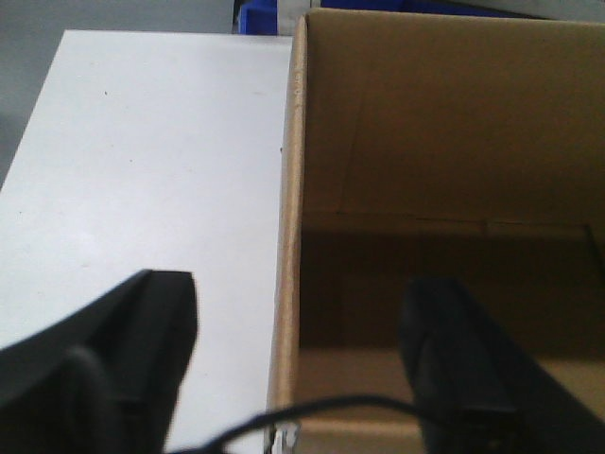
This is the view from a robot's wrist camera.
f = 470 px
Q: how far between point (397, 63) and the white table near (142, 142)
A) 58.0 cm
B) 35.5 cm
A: B
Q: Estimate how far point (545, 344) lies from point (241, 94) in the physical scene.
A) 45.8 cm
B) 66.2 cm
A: A
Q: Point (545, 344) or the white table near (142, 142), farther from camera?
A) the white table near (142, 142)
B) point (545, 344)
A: A
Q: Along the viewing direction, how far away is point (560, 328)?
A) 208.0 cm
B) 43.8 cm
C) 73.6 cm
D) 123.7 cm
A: B
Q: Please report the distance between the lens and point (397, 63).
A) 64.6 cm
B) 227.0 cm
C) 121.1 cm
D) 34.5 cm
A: D
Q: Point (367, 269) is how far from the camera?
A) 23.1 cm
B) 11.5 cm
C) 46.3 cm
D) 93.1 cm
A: C
